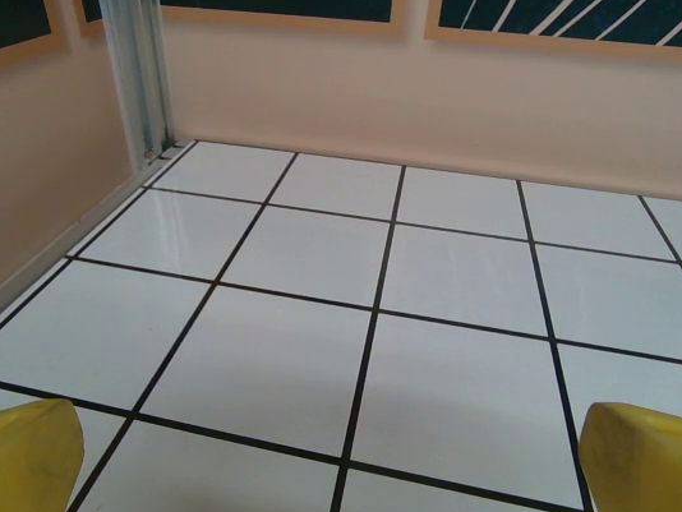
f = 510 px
range to pixel (174,253) ... 33.4 centimetres
point-to-point distance pixel (174,253)–pixel (146,354) ... 9.0 centimetres
extra camera distance pixel (19,114) compared to pixel (336,405) ... 11.3 centimetres
pixel (146,354) depth ... 26.1 centimetres
pixel (349,356) z distance from camera ... 26.9 centimetres
depth reading for pixel (248,332) ... 27.8 centimetres
